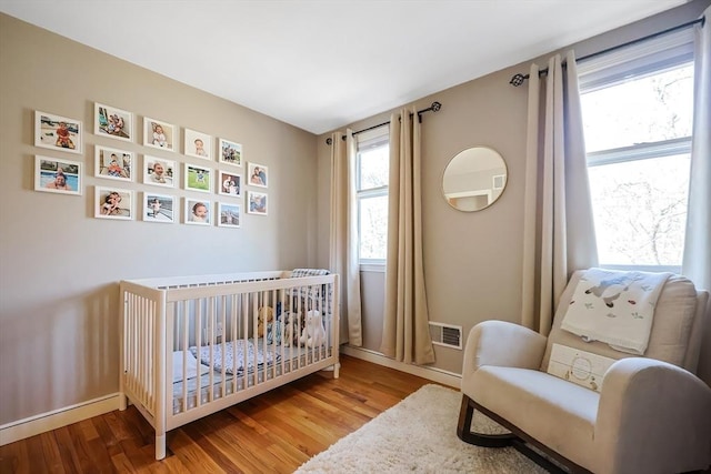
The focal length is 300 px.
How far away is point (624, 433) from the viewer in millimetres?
983

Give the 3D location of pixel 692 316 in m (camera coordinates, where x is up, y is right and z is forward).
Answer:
(-0.36, 1.50, 1.33)

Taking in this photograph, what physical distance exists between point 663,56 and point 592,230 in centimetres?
101

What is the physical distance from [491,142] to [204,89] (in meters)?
2.33

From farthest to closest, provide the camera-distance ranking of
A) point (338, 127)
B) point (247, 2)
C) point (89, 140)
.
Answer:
point (338, 127)
point (89, 140)
point (247, 2)

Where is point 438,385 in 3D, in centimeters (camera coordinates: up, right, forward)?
(-115, 64, 230)

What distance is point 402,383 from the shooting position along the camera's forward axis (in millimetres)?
2375

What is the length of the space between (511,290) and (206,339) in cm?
246

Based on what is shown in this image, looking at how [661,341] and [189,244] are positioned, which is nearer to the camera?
[661,341]

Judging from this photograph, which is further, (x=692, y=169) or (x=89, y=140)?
(x=89, y=140)

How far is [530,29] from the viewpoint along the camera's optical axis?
1806 millimetres

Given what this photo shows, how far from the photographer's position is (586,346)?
1.55 m

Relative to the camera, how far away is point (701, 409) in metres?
1.16

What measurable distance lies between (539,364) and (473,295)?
66 cm

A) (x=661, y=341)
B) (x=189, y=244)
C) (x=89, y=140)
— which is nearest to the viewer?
(x=661, y=341)

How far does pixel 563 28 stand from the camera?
5.88ft

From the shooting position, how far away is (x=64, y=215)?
71.5 inches

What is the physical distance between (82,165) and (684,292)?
3333 millimetres

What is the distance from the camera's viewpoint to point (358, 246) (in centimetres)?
299

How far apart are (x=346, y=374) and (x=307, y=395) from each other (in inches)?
18.5

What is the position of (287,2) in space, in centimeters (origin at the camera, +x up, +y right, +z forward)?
(125, -36, 159)

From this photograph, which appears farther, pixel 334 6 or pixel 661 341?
pixel 334 6

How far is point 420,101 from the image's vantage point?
8.55 ft
